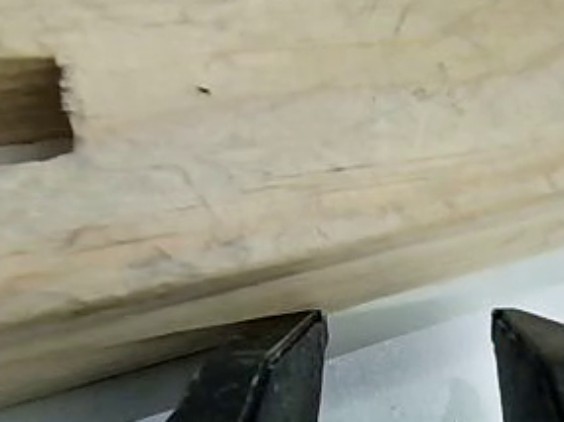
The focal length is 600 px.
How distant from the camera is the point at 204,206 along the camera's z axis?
0.241 ft

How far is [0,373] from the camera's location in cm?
7.7

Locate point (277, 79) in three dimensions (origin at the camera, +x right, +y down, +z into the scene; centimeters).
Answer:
(0.0, -1.7, 8.3)

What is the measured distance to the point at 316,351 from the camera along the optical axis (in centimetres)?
9.0

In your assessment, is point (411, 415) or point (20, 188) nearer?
point (20, 188)

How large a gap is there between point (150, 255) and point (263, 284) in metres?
0.01

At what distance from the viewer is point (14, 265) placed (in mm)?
68

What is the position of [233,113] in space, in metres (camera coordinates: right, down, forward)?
(-0.005, -0.012, 0.080)

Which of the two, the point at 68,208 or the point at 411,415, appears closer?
the point at 68,208

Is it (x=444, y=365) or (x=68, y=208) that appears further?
(x=444, y=365)

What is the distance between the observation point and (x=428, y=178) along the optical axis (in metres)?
0.08

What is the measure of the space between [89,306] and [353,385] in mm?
44

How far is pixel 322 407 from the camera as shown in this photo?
92 mm

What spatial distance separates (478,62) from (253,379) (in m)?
0.06

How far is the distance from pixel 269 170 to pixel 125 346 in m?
0.03

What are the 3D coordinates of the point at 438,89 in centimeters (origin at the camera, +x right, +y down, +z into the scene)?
(2.2, -1.7, 8.6)

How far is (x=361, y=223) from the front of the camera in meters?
0.07

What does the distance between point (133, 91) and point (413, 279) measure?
49 millimetres

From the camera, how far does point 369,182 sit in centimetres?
7.8

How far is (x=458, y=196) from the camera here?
0.08m
